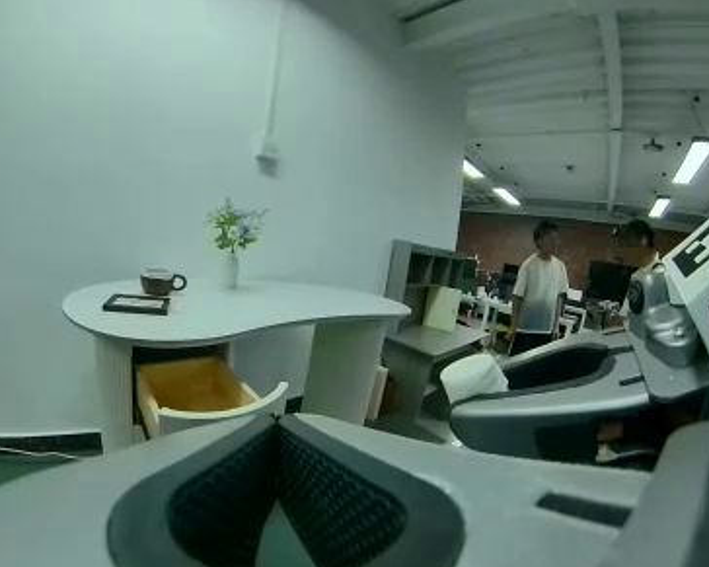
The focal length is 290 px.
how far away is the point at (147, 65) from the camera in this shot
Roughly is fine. 29 inches
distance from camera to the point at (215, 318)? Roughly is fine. 25 inches
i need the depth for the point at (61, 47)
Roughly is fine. 19 inches
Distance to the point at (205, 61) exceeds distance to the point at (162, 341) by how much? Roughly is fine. 17 inches
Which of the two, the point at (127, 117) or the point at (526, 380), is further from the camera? the point at (127, 117)
